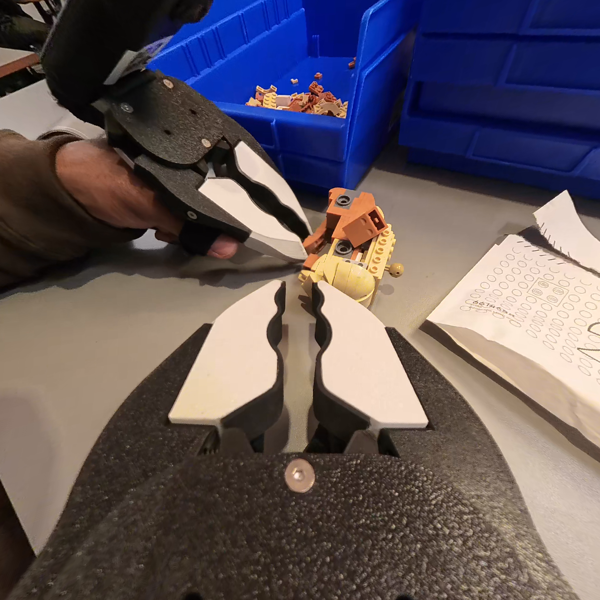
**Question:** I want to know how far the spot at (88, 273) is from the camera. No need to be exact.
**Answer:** approximately 0.25 meters

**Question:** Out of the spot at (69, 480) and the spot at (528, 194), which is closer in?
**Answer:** the spot at (69, 480)

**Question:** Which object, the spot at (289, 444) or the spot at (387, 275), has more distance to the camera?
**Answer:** the spot at (387, 275)

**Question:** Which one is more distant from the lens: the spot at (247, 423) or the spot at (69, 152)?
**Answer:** the spot at (69, 152)

